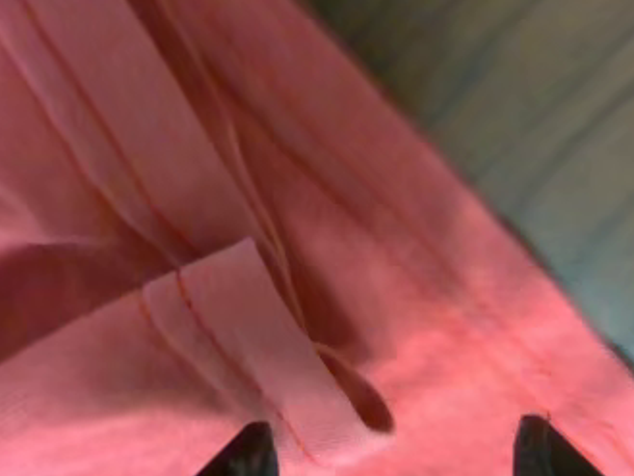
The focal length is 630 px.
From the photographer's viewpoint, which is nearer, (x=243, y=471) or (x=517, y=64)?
(x=243, y=471)

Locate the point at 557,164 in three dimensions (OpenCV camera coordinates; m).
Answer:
(0.044, -0.013, 0.110)

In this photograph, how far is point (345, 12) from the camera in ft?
0.346

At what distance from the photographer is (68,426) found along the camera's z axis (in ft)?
0.391

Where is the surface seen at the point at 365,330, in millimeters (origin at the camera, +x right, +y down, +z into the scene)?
(10, 18, 121)

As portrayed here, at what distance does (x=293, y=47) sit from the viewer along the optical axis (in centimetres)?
10.8

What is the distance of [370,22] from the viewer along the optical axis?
0.347ft

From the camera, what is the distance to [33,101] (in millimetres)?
111

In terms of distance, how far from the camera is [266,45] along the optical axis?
0.353 feet

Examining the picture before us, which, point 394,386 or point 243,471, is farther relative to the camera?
point 394,386

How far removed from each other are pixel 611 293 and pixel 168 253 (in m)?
0.085

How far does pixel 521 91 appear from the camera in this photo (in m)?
0.107

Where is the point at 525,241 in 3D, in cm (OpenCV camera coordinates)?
(3.9, 0.1, 11.5)

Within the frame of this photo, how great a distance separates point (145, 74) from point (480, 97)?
0.057 meters

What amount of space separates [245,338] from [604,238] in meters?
0.070

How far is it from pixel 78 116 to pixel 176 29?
0.022 m

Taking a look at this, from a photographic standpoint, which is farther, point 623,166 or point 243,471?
point 623,166

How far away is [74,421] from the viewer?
0.390ft

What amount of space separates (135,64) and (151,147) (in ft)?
0.045

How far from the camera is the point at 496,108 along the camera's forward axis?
108 mm

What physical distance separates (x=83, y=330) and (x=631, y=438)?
4.38 inches
